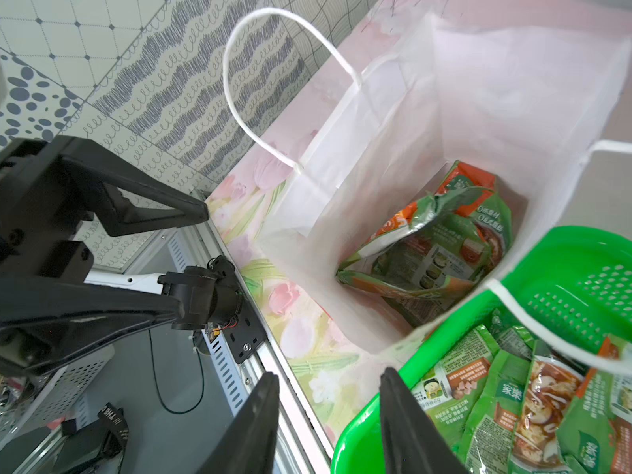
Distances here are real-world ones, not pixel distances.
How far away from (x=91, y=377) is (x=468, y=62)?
34.17 inches

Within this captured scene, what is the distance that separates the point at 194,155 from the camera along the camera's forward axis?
61.9 centimetres

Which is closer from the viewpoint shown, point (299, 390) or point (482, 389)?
point (482, 389)

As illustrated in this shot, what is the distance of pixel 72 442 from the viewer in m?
0.557

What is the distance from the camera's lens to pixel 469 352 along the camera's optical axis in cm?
28.3

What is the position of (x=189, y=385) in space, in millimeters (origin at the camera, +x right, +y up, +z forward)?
(-237, -260, 515)

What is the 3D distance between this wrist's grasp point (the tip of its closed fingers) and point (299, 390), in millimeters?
378

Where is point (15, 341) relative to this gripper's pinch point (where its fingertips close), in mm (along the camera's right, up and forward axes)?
(-145, 3, 35)

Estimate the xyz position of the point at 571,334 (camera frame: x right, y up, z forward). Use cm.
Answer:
(29.5, -10.4, 29.5)

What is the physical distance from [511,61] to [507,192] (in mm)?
175

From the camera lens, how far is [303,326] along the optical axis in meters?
0.452

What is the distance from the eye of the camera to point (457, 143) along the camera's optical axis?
302 millimetres

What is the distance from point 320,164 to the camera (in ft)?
0.700

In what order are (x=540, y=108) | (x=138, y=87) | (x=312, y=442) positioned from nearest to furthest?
(x=540, y=108)
(x=312, y=442)
(x=138, y=87)

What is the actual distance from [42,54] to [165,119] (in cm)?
17.5

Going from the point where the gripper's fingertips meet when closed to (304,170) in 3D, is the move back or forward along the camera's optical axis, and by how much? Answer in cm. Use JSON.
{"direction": "forward", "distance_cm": 11.1}

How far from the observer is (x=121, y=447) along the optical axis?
529mm

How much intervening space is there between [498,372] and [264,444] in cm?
29.0

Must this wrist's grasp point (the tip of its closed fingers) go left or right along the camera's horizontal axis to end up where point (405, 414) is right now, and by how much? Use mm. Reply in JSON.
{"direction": "right", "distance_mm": 20}

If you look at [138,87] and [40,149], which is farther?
[138,87]

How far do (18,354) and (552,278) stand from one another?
0.459 m

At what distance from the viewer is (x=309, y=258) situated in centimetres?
25.1

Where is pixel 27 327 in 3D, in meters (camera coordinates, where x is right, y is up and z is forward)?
(-0.133, -0.039, 0.129)

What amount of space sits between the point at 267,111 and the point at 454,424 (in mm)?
659

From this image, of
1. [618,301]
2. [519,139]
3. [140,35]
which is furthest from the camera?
[140,35]

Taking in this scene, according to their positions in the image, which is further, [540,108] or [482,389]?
[482,389]

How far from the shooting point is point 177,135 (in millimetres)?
569
